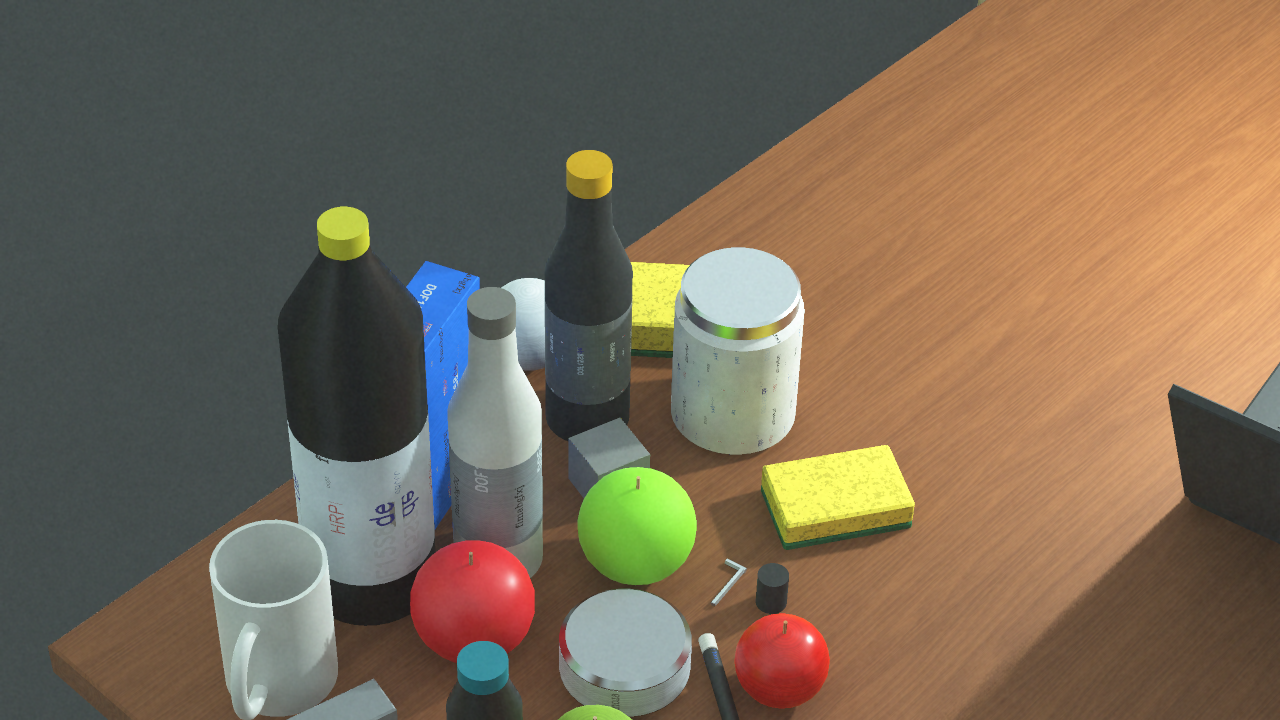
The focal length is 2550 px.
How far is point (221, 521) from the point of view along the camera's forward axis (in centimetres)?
282.2

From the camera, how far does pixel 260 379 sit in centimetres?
298.5

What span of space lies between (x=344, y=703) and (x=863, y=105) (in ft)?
2.456

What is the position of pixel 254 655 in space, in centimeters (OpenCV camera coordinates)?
(-23.9, 18.3, 158.4)

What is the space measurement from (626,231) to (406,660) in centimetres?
157.6

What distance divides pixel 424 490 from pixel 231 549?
0.417 feet

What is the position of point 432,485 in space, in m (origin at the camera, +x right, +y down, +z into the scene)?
(-0.139, 0.084, 1.711)

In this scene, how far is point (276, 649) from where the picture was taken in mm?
1578

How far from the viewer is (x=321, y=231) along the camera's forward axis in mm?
1490

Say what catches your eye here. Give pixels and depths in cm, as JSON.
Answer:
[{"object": "sponge", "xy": [837, 497], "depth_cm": 173.7}, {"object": "cap", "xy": [772, 588], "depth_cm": 167.5}]

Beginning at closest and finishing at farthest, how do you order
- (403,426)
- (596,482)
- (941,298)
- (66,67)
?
(403,426)
(596,482)
(941,298)
(66,67)

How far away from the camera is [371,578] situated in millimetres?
1648

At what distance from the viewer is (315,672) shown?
1.611 metres

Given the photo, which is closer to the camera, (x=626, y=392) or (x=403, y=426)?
(x=403, y=426)

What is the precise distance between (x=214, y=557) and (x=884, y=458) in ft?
1.553

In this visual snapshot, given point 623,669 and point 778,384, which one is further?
point 778,384

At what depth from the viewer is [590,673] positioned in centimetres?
161.0

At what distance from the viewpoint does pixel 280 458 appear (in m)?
2.894
